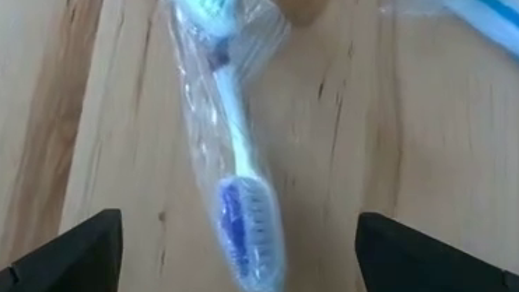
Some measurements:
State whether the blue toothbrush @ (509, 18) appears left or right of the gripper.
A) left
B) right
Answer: B) right
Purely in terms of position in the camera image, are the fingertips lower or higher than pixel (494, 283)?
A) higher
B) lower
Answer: A) higher
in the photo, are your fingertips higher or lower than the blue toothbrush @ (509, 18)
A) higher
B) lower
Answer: B) lower
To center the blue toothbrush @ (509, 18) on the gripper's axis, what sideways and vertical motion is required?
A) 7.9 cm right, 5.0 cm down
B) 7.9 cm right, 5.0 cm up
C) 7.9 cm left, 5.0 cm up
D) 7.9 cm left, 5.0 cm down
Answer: B) 7.9 cm right, 5.0 cm up
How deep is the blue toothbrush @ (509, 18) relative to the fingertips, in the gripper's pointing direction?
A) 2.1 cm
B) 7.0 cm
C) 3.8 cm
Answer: C) 3.8 cm
